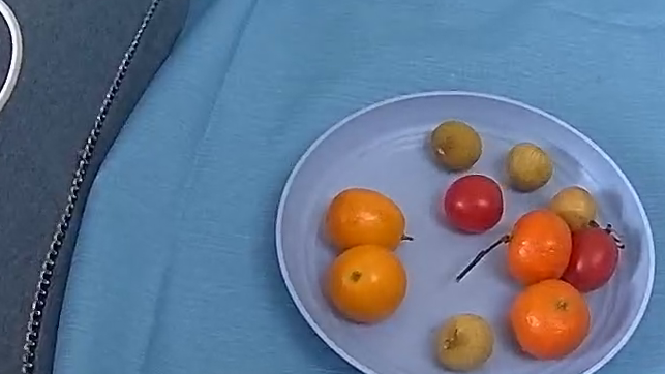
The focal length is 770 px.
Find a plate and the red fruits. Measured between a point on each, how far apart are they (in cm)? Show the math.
Plate: at (342, 184), depth: about 41.2 cm
Red fruits: at (474, 203), depth: about 39.0 cm
Gap in the image plane: about 6.8 cm
Depth gap = 41.2 - 39.0 = 2.2 cm
Straight-line distance = sqrt(gap in the image plane^2 + depth gap^2) = sqrt(6.8^2 + 2.2^2) = 7.1 cm
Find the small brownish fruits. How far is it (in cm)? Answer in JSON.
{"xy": [456, 146], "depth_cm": 41.9}
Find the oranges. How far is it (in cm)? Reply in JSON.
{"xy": [365, 282], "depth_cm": 35.3}
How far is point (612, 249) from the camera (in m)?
0.37
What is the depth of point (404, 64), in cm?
48.5
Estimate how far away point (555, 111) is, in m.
0.46
